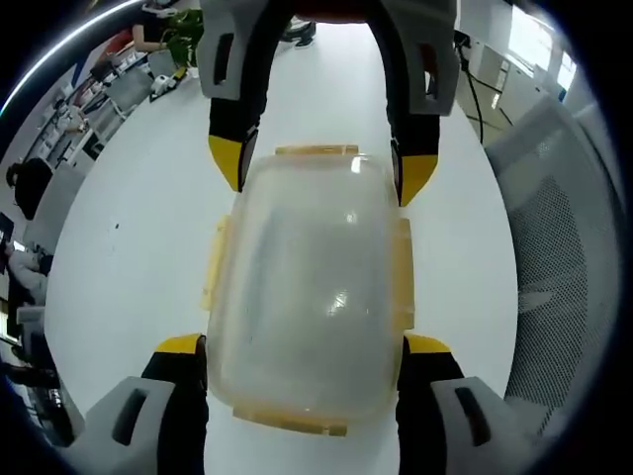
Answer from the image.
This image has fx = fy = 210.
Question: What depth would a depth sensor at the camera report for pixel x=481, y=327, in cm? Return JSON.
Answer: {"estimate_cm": 13.5}

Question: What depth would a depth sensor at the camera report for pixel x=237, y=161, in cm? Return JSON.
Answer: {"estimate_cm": 11.2}

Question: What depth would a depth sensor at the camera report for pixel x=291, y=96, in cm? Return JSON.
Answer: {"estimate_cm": 30.5}

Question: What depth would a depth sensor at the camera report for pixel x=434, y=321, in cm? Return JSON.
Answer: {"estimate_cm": 14.8}

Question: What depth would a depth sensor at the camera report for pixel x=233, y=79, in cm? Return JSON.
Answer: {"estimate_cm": 7.2}

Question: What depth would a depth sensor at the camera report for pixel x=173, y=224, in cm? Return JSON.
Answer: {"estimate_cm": 22.8}

